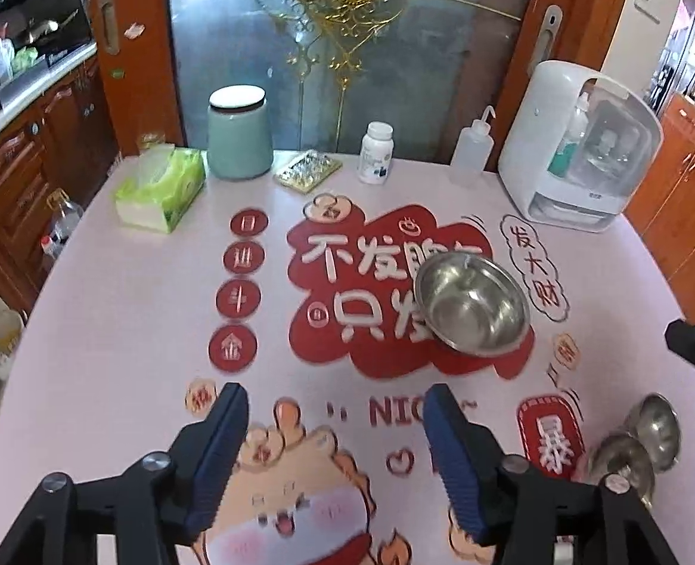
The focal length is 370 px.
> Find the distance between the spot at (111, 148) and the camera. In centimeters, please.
158.9 centimeters
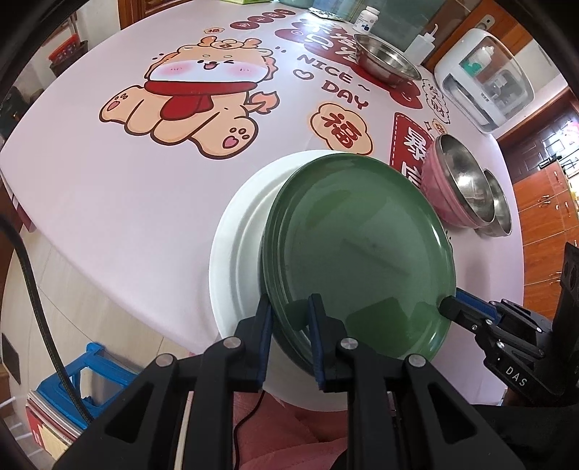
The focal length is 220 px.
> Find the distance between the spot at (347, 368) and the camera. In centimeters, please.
6.8 centimeters
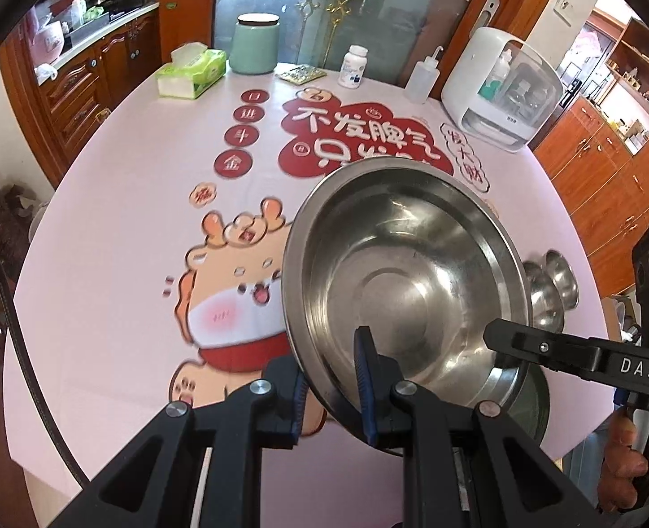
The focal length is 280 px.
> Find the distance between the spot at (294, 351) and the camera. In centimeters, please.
9.3 centimeters
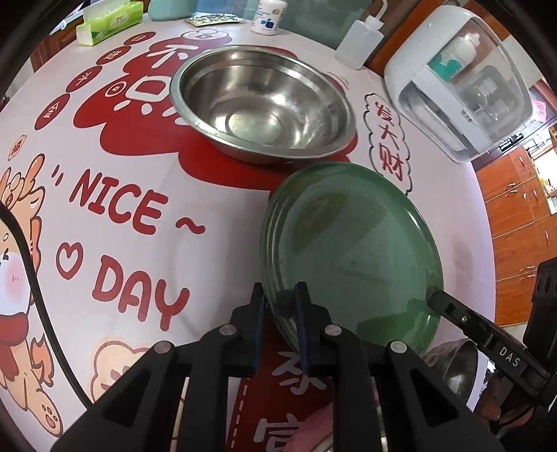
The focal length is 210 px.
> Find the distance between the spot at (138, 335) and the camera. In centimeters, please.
10.7 centimeters
